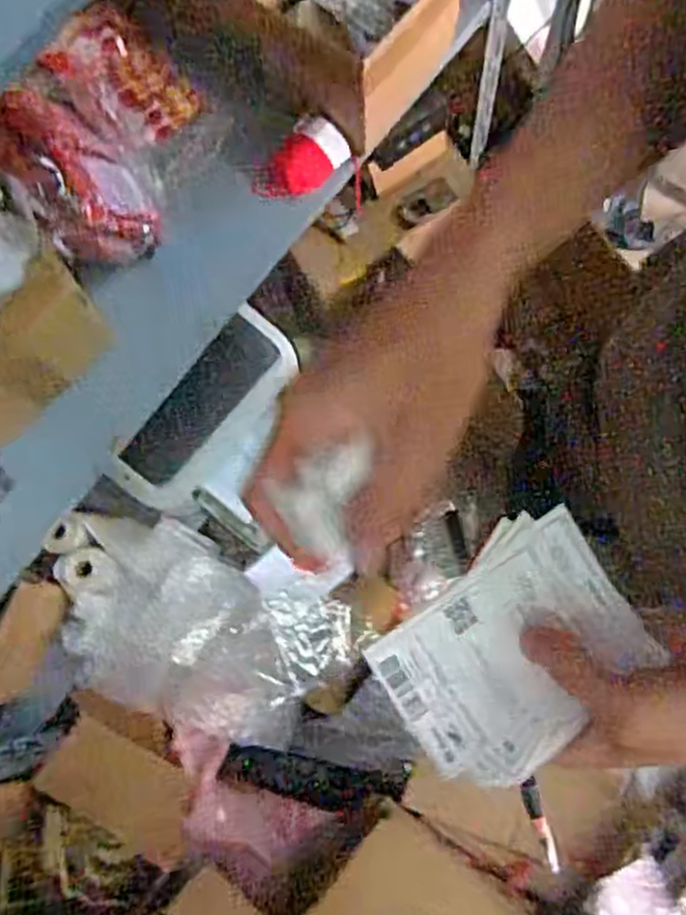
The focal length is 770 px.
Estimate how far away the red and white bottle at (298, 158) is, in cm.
100.3
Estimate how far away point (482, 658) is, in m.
0.370
